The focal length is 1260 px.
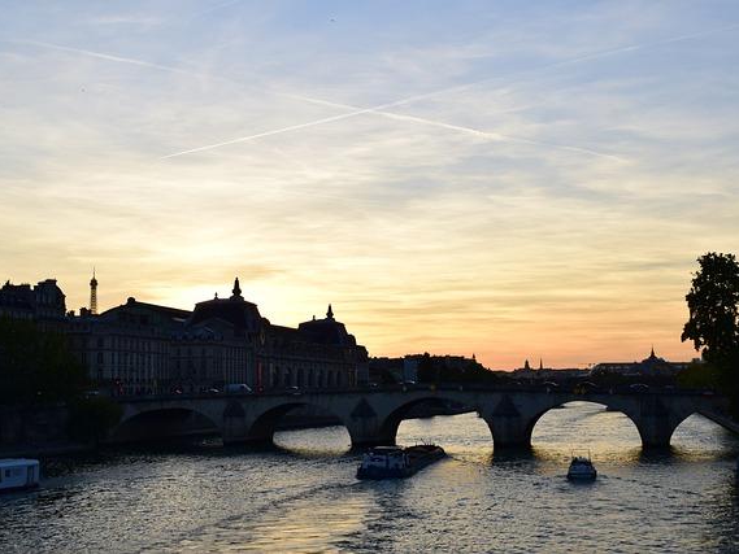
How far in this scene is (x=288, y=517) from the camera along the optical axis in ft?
238

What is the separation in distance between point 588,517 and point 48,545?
29.9m

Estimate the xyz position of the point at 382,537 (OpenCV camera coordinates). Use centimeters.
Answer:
(67, 1355, 6512)

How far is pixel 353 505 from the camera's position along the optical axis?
77811mm

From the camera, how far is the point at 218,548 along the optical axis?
6234 cm

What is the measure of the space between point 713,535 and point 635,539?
14.0 feet

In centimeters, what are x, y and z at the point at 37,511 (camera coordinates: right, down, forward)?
(-1993, 1410, 7524)

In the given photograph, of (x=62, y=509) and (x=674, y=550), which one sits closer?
(x=674, y=550)

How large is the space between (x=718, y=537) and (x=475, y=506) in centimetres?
1689

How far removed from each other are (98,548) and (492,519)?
22202mm

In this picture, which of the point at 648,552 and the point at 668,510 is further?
the point at 668,510

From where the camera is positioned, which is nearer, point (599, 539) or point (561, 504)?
point (599, 539)

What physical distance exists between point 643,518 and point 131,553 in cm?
2869

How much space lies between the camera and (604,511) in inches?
2904

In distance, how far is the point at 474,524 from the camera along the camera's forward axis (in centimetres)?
6950

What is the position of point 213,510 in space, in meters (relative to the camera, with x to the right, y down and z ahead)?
(-9.40, 14.10, 75.68)

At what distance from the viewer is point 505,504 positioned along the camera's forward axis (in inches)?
3051

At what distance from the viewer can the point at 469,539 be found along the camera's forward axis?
6494cm

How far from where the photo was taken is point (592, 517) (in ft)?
235

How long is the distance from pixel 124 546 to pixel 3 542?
6.36m

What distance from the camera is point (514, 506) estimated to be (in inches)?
3007
